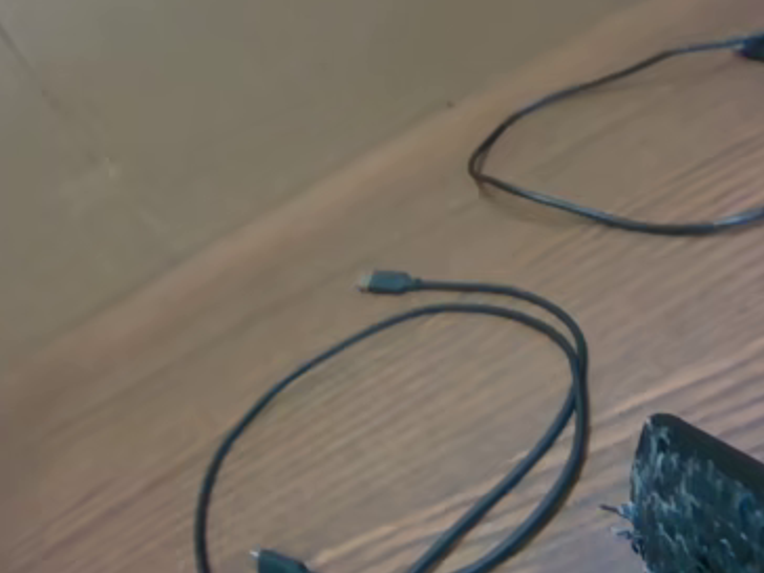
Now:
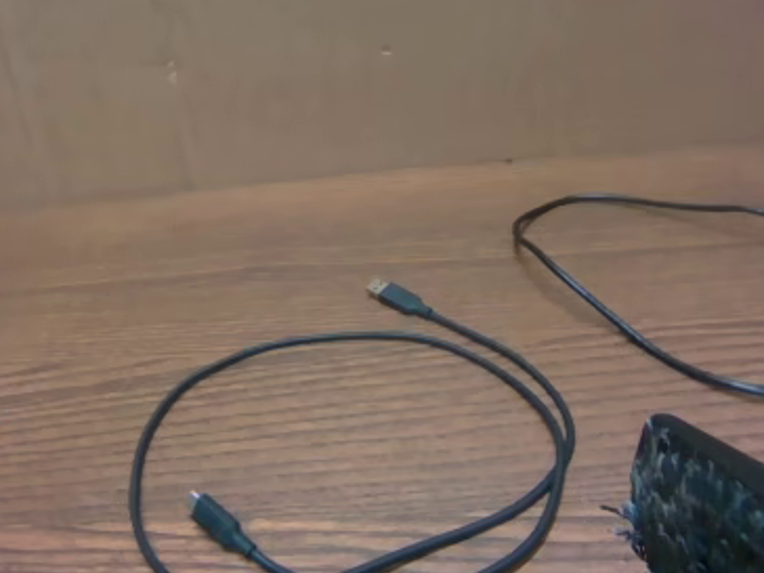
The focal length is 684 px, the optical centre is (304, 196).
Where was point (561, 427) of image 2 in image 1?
[569, 339]
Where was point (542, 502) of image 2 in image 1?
[572, 420]
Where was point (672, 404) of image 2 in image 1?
[664, 272]
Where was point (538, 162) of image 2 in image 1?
[476, 95]
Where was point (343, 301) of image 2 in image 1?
[340, 307]
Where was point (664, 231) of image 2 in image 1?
[609, 107]
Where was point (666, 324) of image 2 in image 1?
[636, 195]
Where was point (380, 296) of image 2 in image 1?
[371, 288]
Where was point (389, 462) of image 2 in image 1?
[424, 443]
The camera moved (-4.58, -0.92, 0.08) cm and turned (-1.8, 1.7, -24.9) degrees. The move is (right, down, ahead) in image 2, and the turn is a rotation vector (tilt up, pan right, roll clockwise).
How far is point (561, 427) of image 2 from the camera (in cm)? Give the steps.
Same point in image 1: (569, 339)
Lens distortion: small
Corrected for the turn = (569, 339) rotated by (1.8, -1.7, 24.9) degrees = (466, 408)
Shift in x = 466 - 561 = -95 px
Pixels from centre = 466 - 304 = 162 px
Depth = (focal length * move right - pixels from centre * move ahead) / shift = (684 * (-4.58) - 162 * 0.08) / (-95) = (-3132.72 - 12.96) / (-95) = -3145.68 / (-95) = 33.1 cm
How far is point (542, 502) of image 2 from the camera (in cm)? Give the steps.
Same point in image 1: (572, 420)
Lens distortion: small
Corrected for the turn = (572, 420) rotated by (1.8, -1.7, 24.9) degrees = (435, 481)
Shift in x = 435 - 542 = -107 px
Pixels from centre = 435 - 304 = 131 px
Depth = (focal length * move right - pixels from centre * move ahead) / shift = (684 * (-4.58) - 131 * 0.08) / (-107) = (-3132.72 - 10.48) / (-107) = -3143.2 / (-107) = 29.4 cm
